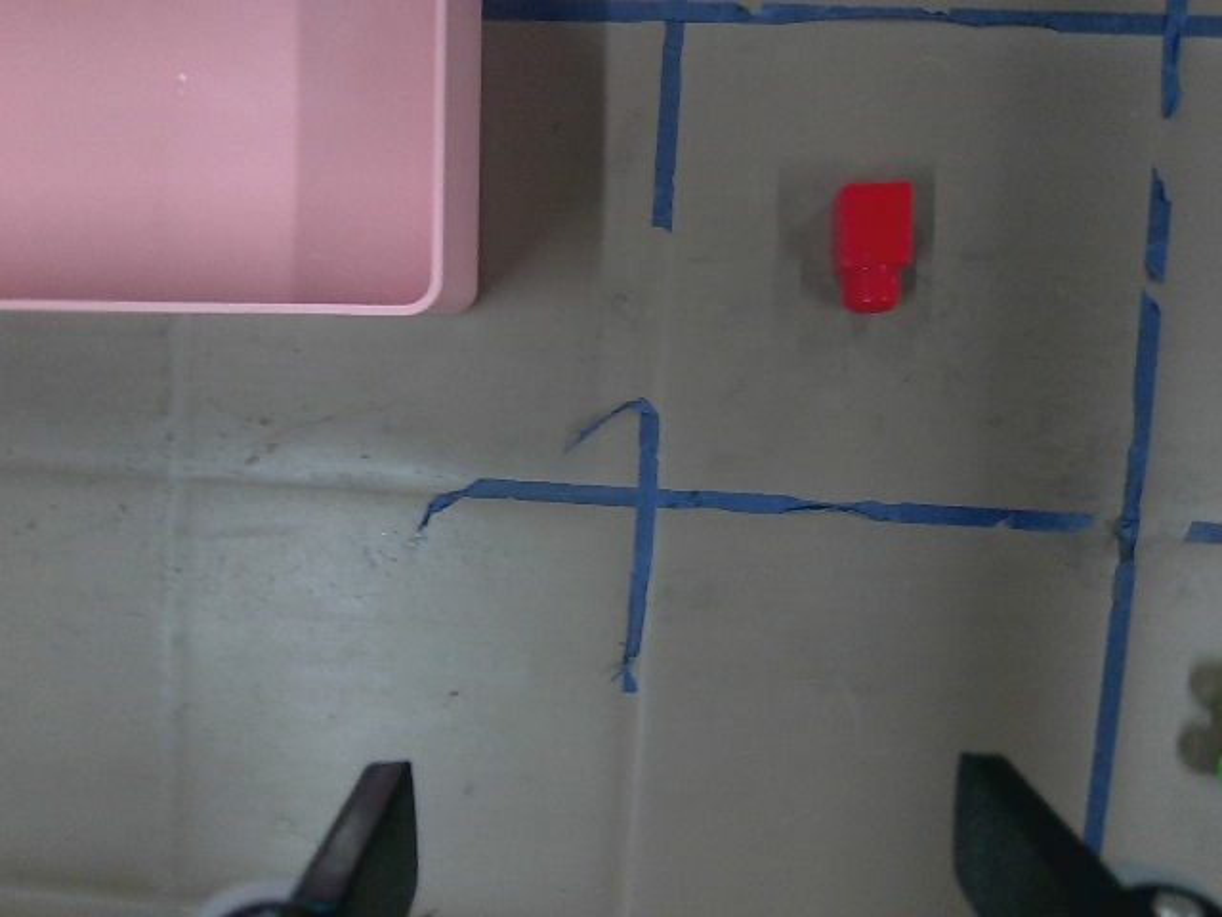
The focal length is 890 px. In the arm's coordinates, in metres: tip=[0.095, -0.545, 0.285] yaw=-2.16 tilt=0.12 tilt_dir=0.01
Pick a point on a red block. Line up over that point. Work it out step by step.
Red block: at (871, 211)
Going straight down, the gripper lands at: (679, 563)
Offset right in the image: about 0.089 m
Offset up in the image: about 0.163 m
Image right, in the arm's axes = (cos(yaw), sin(yaw)) = (cos(-2.16), sin(-2.16)) = (-0.556, -0.831)
Image up, in the arm's axes = (-sin(yaw), cos(yaw)) = (0.831, -0.556)
Move = offset right * image right + offset up * image up = 0.089 * (-0.556, -0.831) + 0.163 * (0.831, -0.556) = (0.086, -0.165) m
Goal = tip + move = (0.095, -0.545) + (0.086, -0.165) = (0.181, -0.710) m
Length of the move = sqrt(0.086^2 + (-0.165)^2) = 0.186 m
Lined up before the move (within 0.02 m)? 0.186 >= 0.02, so no
